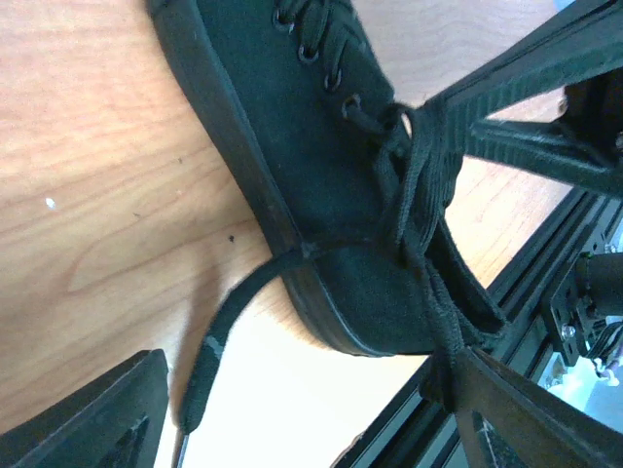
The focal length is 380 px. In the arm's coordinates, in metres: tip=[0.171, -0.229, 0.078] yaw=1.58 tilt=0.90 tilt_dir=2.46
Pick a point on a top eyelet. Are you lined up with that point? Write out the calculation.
Top eyelet: pixel (282, 26)
Spot straight below the gripper: (211, 356)
Error right in the image: about 0.007 m
Error up in the image: about 0.124 m
Image right, in the arm's axes = (cos(yaw), sin(yaw)) = (cos(1.58), sin(1.58)) = (-0.009, 1.000)
Image up, in the arm's axes = (-sin(yaw), cos(yaw)) = (-1.000, -0.009)
Move = error right * image right + error up * image up = 0.007 * (-0.009, 1.000) + 0.124 * (-1.000, -0.009) = (-0.124, 0.006) m
New position = tip + move = (0.171, -0.229) + (-0.124, 0.006) = (0.047, -0.223) m
Length of the move = sqrt((-0.124)^2 + 0.006^2) = 0.124 m
Lined up (within 0.02 m)? 0.124 >= 0.02, so no
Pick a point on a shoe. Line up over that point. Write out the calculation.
Shoe: pixel (343, 171)
Spot straight below the gripper: (211, 356)
Error right in the image: about 0.034 m
Error up in the image: about 0.070 m
Image right, in the arm's axes = (cos(yaw), sin(yaw)) = (cos(1.58), sin(1.58)) = (-0.009, 1.000)
Image up, in the arm's axes = (-sin(yaw), cos(yaw)) = (-1.000, -0.009)
Move = error right * image right + error up * image up = 0.034 * (-0.009, 1.000) + 0.070 * (-1.000, -0.009) = (-0.070, 0.033) m
New position = tip + move = (0.171, -0.229) + (-0.070, 0.033) = (0.101, -0.196) m
Length of the move = sqrt((-0.070)^2 + 0.033^2) = 0.077 m
Lined up already (within 0.02 m)? 0.077 >= 0.02, so no
